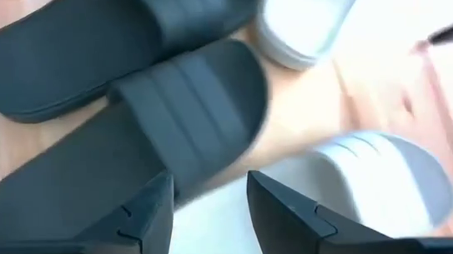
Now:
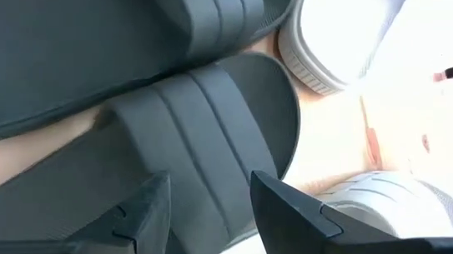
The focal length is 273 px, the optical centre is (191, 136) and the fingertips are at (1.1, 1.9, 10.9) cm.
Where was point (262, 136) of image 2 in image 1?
[235, 109]
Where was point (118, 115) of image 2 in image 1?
[122, 95]
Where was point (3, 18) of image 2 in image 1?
[40, 36]
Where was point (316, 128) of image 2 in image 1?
[292, 98]
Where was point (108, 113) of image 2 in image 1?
[115, 93]
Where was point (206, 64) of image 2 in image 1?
[189, 52]
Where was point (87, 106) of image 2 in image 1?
[103, 92]
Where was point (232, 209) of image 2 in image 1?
[210, 158]
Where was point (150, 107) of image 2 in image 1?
[145, 88]
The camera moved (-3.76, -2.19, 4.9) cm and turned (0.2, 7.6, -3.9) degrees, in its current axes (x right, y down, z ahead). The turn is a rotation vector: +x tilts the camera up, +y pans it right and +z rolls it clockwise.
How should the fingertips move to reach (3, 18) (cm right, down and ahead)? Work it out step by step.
Match in image 1: (40, 36)
Lens distortion: small
Without the rotation = (40, 36) rotated by (-0.2, -7.6, 3.9) degrees = (-3, 16)
Disparity in x = -3 − 3 = -6 px, too small to triangulate
Estimated depth ≈ 13.7 cm
Right of the camera ≈ -9.6 cm
Down from the camera ≈ -6.0 cm
From the fingertips = (right, down, depth) − fingertips = (-9.6, -6.0, 13.7) − (1.1, 1.9, 10.9) = (-10.7, -7.9, 2.8) cm
If I closed now, would that point be between the fingertips? no
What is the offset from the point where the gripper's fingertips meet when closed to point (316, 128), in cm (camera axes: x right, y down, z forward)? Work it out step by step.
Match in image 1: (292, 98)
Lens distortion: small
Without the rotation = (292, 98) rotated by (-0.2, -7.6, 3.9) degrees = (255, 106)
Disparity in x = 255 − 316 = -61 px
Pixels from centre = 255 − 191 = 64 px
Depth = (focal length × move right − pixels from centre × move ahead) / disparity = (273 × (-3.76) − 64 × 4.9) / (-61) = (-1026.48 − 313.6) / (-61) = -1340.08 / (-61) = 22.0 cm
Right of the camera = (x − centre x) × depth / focal length = (316 − 191) × 22.0 / 273 = 10.1 cm
Down from the camera = (y − centre y) × depth / focal length = (128 − 136) × 22.0 / 273 = -0.6 cm
From the fingertips = (right, down, depth) − fingertips = (10.1, -0.6, 22.0) − (1.1, 1.9, 10.9) = (9.0, -2.5, 11.1) cm
If I closed now, would that point be between the fingertips? no
